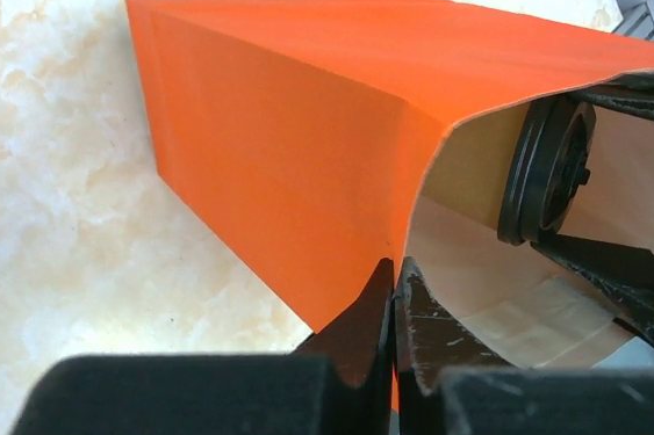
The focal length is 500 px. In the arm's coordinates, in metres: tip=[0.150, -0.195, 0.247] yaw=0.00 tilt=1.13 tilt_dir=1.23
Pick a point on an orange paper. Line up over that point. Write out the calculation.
Orange paper: pixel (314, 88)
Going straight down, the gripper lands at: (331, 271)
Offset right in the picture ~ -0.023 m
Offset up in the picture ~ 0.054 m
Picture right, in the arm's axes = (cos(yaw), sin(yaw)) = (cos(0.00), sin(0.00)) = (1.000, 0.000)
Picture up, in the arm's axes = (-sin(yaw), cos(yaw)) = (0.000, 1.000)
Move = offset right * picture right + offset up * picture up = -0.023 * (1.000, 0.000) + 0.054 * (0.000, 1.000) = (-0.023, 0.054) m
Target = tip + move = (0.150, -0.195) + (-0.023, 0.054) = (0.127, -0.141) m
Distance to move = sqrt((-0.023)**2 + 0.054**2) = 0.059 m
Already lined up (within 0.02 m)? 0.059 >= 0.02, so no
